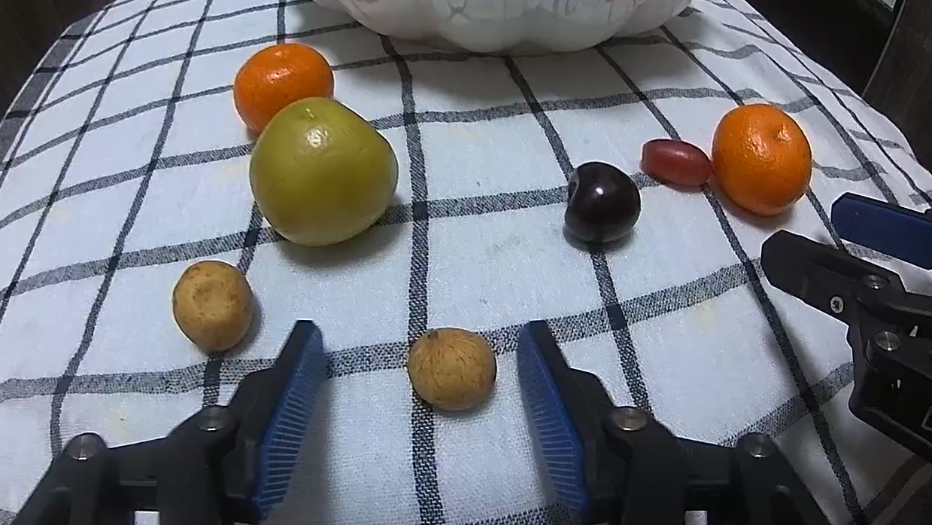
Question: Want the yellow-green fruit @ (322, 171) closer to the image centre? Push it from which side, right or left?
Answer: left

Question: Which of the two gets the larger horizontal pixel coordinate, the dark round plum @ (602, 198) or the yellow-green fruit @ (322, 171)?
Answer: the dark round plum

